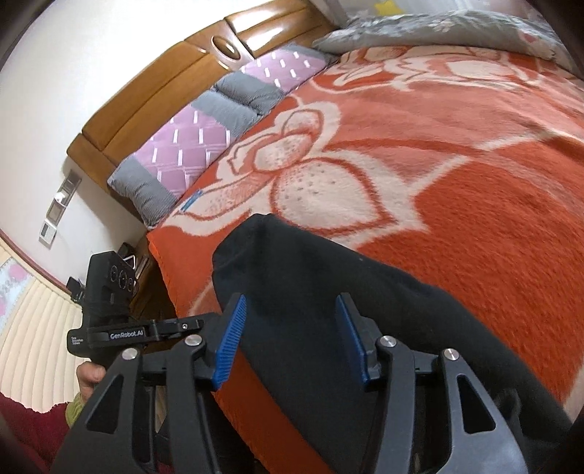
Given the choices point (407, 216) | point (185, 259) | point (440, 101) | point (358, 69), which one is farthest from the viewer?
point (358, 69)

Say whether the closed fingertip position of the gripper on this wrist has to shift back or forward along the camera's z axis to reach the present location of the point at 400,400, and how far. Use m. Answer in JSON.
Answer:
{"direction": "back", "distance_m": 0.083}

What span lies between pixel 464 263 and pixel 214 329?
20.8 cm

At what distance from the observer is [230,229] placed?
418mm

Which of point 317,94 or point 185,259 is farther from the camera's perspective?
point 317,94

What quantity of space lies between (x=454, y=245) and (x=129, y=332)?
1.013 feet

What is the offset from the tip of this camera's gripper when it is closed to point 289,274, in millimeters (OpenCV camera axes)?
(-1, -1, 106)

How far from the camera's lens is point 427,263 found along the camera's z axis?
0.185 metres

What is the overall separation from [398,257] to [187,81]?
1.112 meters

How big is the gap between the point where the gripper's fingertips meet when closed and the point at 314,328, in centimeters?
8.1

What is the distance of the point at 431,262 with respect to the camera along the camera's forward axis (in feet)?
0.598

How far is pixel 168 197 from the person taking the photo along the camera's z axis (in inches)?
28.81

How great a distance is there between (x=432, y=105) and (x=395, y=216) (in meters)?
0.281

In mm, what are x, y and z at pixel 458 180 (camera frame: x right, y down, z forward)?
(204, -73, 207)

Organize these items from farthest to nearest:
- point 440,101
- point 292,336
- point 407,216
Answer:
point 440,101, point 407,216, point 292,336

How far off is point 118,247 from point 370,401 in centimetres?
110.4

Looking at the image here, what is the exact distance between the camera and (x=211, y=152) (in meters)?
0.767

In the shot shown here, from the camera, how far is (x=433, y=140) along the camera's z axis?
0.858 ft

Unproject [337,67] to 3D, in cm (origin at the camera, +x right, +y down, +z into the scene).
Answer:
(22.0, -79.6, 78.5)

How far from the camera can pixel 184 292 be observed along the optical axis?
1.263 feet

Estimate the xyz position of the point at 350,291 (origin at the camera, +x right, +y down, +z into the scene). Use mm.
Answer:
(56, 47, 197)

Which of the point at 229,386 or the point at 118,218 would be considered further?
the point at 118,218

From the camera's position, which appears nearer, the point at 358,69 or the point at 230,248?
the point at 230,248

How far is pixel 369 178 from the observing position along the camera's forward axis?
11.78 inches

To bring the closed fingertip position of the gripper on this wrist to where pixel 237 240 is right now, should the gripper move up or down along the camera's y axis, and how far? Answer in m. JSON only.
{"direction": "up", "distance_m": 0.037}

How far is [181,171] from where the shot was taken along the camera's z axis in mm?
741

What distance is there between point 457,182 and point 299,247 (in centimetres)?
20.9
